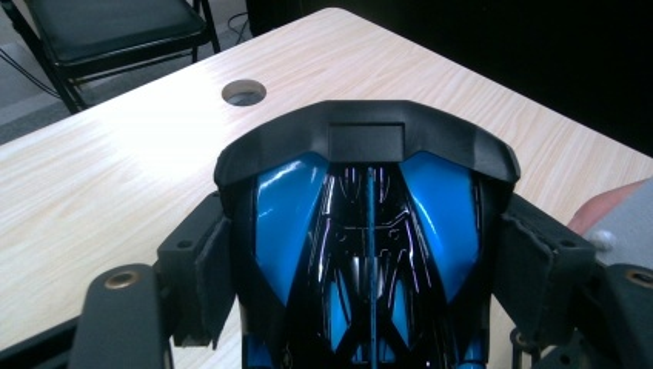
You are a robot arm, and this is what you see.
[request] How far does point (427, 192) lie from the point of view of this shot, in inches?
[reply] Depth: 2.9 inches.
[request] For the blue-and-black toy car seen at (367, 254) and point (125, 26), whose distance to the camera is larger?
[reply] Point (125, 26), by depth.
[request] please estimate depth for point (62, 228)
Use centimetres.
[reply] Looks like 26.0 centimetres.
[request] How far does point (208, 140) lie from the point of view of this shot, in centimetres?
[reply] About 33.0 centimetres from the camera.
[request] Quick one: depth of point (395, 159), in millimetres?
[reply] The depth is 73 millimetres.
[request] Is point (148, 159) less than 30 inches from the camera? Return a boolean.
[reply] true
